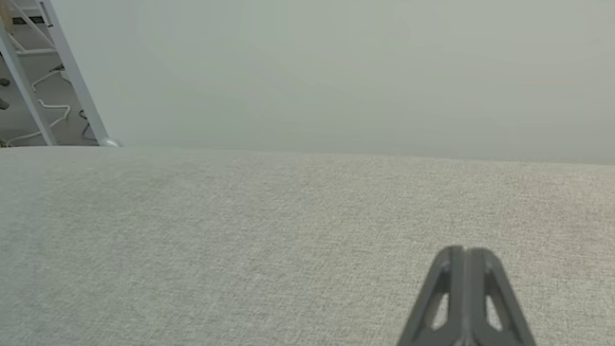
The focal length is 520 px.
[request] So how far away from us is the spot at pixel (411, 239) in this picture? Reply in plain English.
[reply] The z-distance from the camera to the spot at pixel (411, 239) is 337 millimetres.
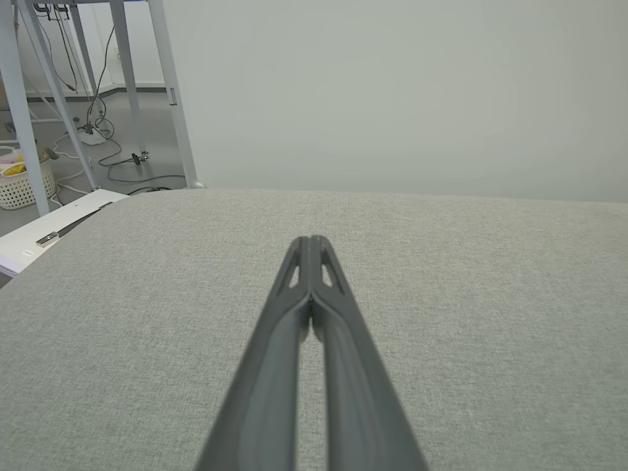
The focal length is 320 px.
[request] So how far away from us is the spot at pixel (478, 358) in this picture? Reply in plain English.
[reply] The z-distance from the camera to the spot at pixel (478, 358) is 238 millimetres.
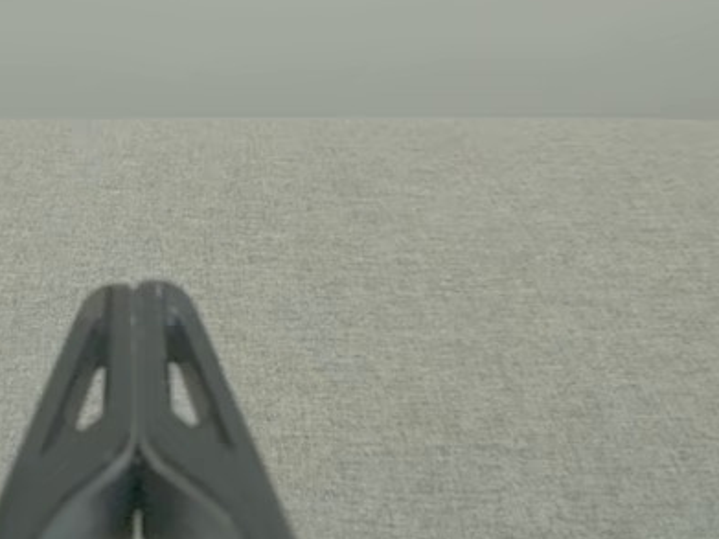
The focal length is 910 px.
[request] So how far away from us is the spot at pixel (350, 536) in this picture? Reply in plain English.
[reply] The z-distance from the camera to the spot at pixel (350, 536) is 258 millimetres.
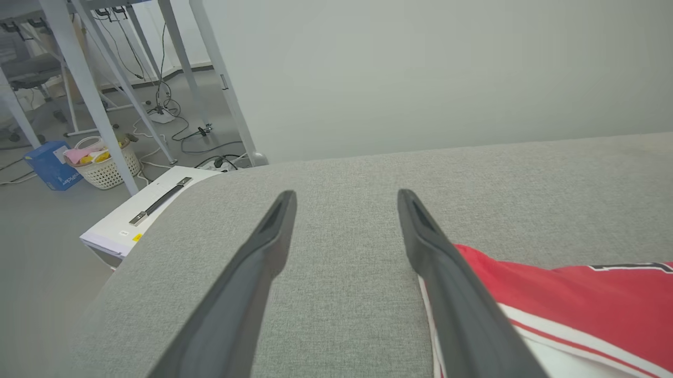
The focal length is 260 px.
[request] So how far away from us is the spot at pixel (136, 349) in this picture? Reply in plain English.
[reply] The z-distance from the camera to the spot at pixel (136, 349) is 221 millimetres.
